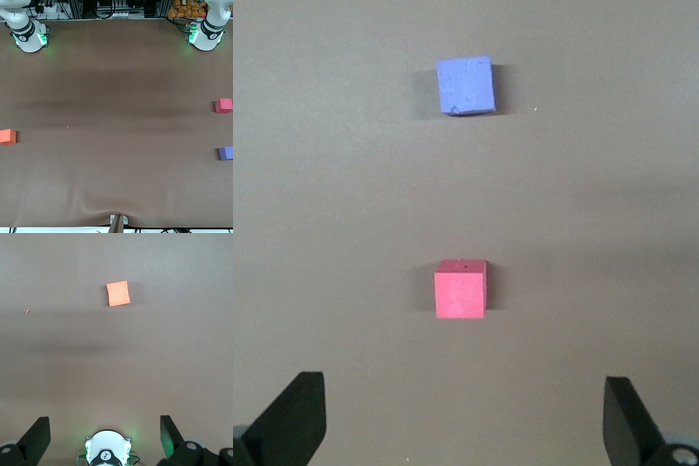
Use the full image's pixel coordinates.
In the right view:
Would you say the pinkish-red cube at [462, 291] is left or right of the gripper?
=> Easy: left.
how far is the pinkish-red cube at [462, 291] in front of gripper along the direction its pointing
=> Looks like 417 mm.
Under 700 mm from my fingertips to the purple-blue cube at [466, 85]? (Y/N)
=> Y
